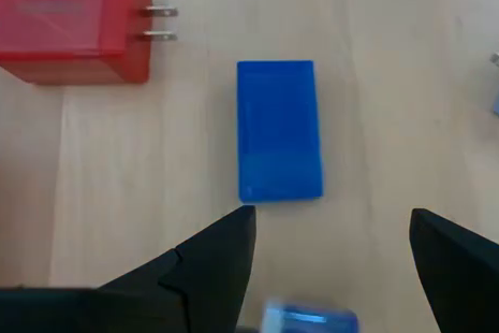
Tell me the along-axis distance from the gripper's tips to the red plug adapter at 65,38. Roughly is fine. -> 5 cm
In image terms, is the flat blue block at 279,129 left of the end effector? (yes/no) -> yes
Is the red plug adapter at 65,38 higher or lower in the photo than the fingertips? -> higher
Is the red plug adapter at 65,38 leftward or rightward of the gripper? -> left
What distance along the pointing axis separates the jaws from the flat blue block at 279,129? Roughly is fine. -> 5 cm
